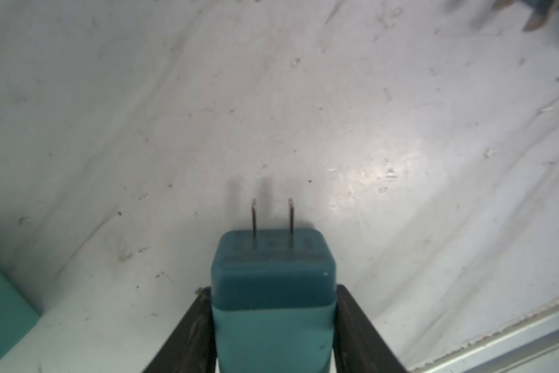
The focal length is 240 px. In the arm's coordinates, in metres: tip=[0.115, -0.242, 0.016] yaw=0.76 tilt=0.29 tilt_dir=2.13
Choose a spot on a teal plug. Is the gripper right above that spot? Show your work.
Teal plug: pixel (273, 278)
Spot straight below the gripper: (267, 295)
Error right in the image ≈ 0.002 m
Error up in the image ≈ 0.021 m
Image right, in the arm's axes = (cos(yaw), sin(yaw)) = (cos(0.76), sin(0.76)) = (0.725, 0.689)
Image up, in the arm's axes = (-sin(yaw), cos(yaw)) = (-0.689, 0.725)
Move = error right × image right + error up × image up = 0.002 × (0.725, 0.689) + 0.021 × (-0.689, 0.725) = (-0.013, 0.017) m
Target = tip + move = (0.115, -0.242) + (-0.013, 0.017) = (0.102, -0.225) m
Distance to move = √((-0.013)² + 0.017²) = 0.021 m
Lined up (within 0.02 m)? 0.021 ≥ 0.02, so no
